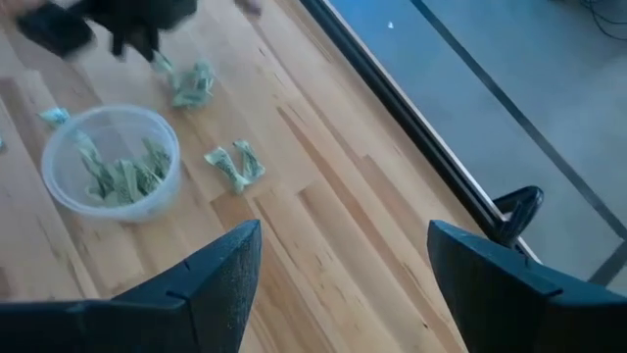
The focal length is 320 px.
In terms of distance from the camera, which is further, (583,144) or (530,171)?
(583,144)

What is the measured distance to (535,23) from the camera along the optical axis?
205.2 centimetres

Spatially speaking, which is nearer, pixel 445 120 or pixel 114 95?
pixel 114 95

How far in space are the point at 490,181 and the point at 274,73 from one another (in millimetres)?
1401

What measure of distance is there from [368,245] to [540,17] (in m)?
2.483

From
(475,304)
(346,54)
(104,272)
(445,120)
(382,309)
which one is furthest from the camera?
(445,120)

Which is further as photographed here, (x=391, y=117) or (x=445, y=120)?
(x=445, y=120)

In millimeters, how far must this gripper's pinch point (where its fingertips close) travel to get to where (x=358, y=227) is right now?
284

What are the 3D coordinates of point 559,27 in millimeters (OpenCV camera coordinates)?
(1585, -993, 2084)

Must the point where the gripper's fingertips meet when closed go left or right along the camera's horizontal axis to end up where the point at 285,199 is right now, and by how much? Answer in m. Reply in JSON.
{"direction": "left", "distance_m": 0.052}

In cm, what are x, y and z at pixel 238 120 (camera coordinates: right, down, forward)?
(-10.5, -7.4, 40.6)

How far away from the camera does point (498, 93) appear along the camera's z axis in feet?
5.741

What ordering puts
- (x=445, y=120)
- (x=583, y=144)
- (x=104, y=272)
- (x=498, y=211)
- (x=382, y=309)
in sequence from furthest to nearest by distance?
(x=583, y=144)
(x=445, y=120)
(x=498, y=211)
(x=382, y=309)
(x=104, y=272)

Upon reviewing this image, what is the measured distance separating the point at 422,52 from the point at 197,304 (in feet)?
6.256

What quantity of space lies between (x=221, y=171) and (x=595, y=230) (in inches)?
75.21

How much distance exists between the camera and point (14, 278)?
29.8 centimetres

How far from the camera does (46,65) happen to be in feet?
1.245

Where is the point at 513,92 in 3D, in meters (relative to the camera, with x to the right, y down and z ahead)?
(1.091, -0.481, 1.781)

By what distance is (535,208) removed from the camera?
393mm

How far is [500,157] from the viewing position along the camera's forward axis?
5.215 feet

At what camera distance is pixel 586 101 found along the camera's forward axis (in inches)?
74.29

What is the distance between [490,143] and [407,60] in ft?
2.000

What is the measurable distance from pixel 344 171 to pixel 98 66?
0.336 metres

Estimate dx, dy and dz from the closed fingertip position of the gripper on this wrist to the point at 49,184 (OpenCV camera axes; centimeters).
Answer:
(-23.1, -1.3, 14.6)

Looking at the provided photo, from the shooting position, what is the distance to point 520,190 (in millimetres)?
436

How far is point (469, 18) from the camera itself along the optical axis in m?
1.932

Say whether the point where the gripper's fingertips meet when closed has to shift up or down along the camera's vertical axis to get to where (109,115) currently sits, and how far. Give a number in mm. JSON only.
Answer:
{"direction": "up", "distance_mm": 76}
